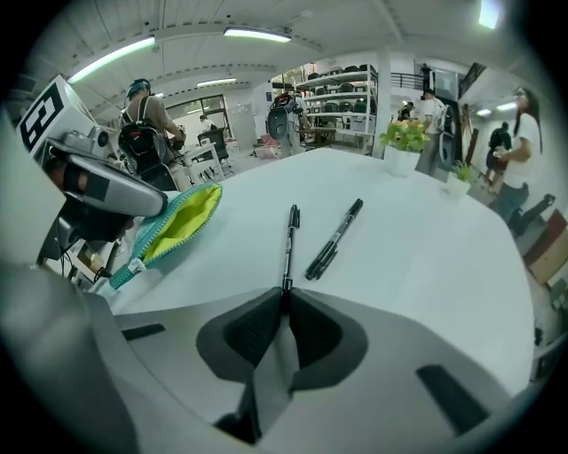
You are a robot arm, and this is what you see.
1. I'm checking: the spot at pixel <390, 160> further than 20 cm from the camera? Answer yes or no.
yes
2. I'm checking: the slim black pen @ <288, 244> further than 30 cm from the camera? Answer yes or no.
no
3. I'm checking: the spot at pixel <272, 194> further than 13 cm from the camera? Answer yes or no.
yes
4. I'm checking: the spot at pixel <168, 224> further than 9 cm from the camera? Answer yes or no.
yes
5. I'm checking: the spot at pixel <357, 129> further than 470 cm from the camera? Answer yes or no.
no
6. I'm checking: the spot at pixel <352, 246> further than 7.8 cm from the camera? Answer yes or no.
yes
